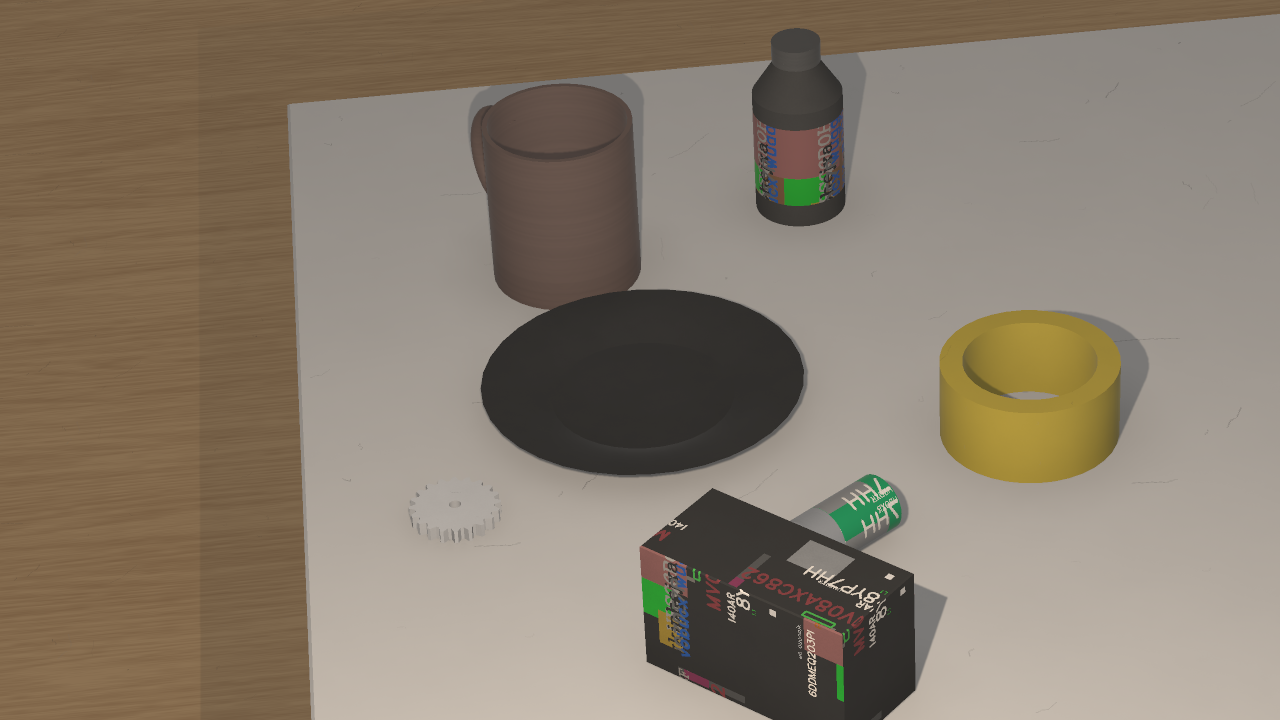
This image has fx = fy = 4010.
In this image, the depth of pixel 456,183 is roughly 8.3 feet.
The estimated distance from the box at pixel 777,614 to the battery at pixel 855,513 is 0.5 feet.
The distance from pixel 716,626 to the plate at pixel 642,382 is 1.0 feet.
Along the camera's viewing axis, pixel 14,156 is 13.6 feet out.
